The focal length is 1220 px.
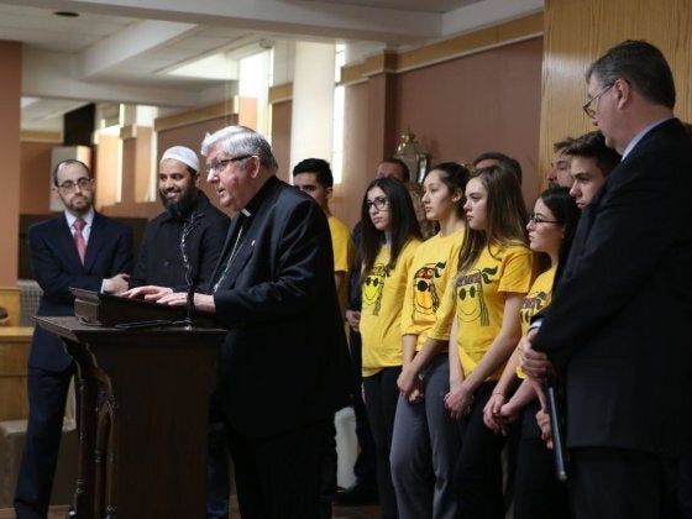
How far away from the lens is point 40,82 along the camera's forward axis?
36.6 feet

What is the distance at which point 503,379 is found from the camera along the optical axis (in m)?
3.87

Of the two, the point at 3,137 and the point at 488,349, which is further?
the point at 3,137

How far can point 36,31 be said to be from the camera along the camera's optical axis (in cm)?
979

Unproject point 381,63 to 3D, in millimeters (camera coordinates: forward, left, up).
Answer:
(8437, -244, 1355)

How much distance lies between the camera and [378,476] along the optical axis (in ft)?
16.2

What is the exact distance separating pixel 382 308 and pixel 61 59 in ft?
23.5

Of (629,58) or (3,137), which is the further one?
(3,137)

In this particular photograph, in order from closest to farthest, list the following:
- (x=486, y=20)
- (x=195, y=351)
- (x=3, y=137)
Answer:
(x=195, y=351) → (x=486, y=20) → (x=3, y=137)

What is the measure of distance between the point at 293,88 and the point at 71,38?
200 cm

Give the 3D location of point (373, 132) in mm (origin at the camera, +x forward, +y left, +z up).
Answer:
(8484, -193, 881)

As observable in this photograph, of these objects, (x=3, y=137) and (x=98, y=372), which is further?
(x=3, y=137)

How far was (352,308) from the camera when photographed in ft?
18.4

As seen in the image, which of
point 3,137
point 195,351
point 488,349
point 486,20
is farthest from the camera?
point 3,137

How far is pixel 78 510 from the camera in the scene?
366 centimetres

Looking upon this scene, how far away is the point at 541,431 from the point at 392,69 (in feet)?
17.7

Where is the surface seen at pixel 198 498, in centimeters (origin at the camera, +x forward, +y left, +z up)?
(338, 41, -66)

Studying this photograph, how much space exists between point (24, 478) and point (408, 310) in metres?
1.60

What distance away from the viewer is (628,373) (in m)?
2.52

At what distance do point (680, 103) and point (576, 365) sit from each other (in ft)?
5.40

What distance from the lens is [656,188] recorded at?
8.28 ft

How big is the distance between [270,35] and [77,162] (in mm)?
3621

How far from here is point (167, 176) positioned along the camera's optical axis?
4470 mm
